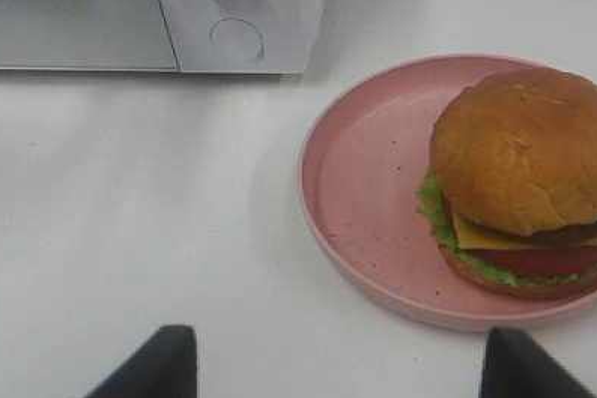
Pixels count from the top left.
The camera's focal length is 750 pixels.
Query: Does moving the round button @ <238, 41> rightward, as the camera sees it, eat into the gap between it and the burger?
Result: yes
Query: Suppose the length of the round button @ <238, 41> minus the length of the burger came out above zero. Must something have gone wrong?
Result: yes
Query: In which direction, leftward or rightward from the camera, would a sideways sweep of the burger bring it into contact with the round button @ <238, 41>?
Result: leftward
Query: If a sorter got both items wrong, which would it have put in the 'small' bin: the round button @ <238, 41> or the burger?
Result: the burger
